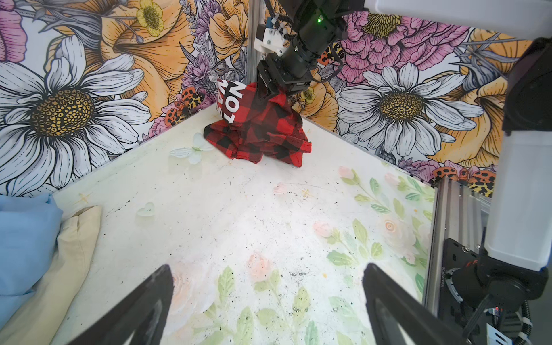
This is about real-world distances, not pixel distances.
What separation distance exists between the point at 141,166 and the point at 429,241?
0.698 metres

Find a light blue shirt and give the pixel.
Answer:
[24,239]

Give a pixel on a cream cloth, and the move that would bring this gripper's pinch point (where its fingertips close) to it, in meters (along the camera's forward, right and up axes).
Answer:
(68, 254), offset (0.222, -0.328, -0.083)

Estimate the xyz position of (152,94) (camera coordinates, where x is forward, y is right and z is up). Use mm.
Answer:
(504, -305, 175)

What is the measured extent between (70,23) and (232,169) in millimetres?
380

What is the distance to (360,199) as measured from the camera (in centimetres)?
49.2

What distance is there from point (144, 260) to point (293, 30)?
475 mm

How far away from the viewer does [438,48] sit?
443mm

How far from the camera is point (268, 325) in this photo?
31.5 centimetres

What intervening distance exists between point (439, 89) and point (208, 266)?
0.653 metres

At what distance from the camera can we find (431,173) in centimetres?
59.5

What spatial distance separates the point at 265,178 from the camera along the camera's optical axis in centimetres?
49.8

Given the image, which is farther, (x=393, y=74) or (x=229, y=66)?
(x=229, y=66)

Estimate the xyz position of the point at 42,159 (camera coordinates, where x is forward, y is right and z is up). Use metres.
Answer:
(0.386, -0.453, 0.011)

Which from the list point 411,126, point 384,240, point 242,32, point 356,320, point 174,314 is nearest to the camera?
point 174,314

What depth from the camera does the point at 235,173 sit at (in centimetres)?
49.5

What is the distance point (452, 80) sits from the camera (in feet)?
1.505

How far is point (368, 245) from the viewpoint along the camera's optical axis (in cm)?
41.9

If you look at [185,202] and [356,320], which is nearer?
[356,320]
